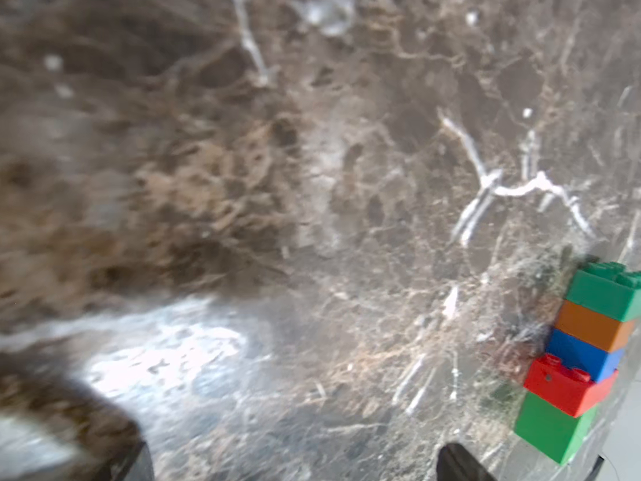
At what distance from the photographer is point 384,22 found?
103 millimetres

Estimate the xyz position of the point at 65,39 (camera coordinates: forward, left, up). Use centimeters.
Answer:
(6.1, 4.2, 3.1)

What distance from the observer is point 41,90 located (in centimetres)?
6.1

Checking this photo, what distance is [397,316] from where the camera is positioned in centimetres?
14.8

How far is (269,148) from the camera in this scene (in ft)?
0.302

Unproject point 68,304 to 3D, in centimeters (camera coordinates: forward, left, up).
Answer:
(7.3, 5.0, -1.2)

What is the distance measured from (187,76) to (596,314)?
273mm

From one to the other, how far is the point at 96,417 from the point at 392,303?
9.9 centimetres

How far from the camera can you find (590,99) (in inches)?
7.76

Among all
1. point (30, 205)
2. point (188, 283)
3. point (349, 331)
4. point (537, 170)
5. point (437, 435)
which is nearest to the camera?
point (30, 205)

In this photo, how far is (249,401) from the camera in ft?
0.369

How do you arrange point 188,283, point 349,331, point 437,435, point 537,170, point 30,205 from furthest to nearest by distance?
point 437,435, point 537,170, point 349,331, point 188,283, point 30,205

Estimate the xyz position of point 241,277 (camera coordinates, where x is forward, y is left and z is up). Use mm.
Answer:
(98, 21, -9)

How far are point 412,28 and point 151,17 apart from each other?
0.235 ft

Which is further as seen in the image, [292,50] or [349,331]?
[349,331]

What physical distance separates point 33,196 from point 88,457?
5.8cm

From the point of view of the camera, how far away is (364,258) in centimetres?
12.7

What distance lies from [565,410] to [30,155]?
294mm

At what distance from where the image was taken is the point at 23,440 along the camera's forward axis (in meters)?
0.075

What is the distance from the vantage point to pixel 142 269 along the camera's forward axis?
81 millimetres

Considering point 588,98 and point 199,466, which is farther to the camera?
point 588,98

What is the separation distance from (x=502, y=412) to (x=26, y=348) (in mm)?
270

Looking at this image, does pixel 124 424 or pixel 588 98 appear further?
pixel 588 98
